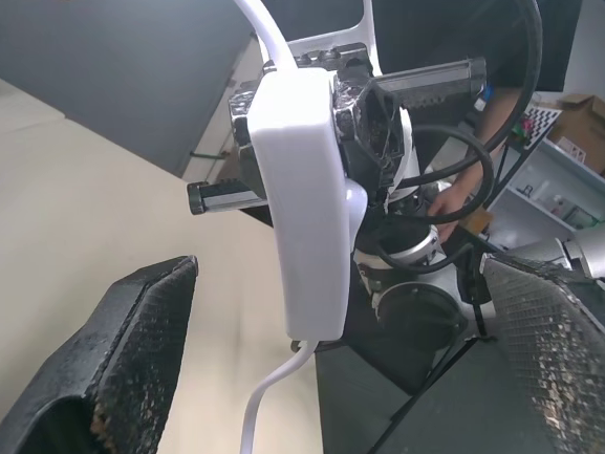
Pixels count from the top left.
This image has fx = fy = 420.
- How far away from the viewer does the point at (391,207) sit?
- Approximately 287 millimetres.
- Quick one: depth of the switch at (302,187)?
- Approximately 70 millimetres.
- Tell me how far into the scene the point at (299,233) sits, measured from the camera.
- Approximately 75 millimetres.
- How far is the point at (490,148) from where the picture was taken?
- Approximately 195 millimetres.
- Tell me the distance from the viewpoint to the point at (444,70).
- Approximately 137 millimetres.
- Is the point at (275,143) nearer the camera than the point at (256,355) is? Write 1 for yes and 0 for no.
- 1
- Tell me the distance from the viewpoint to the point at (407,322).
- Approximately 326 millimetres.
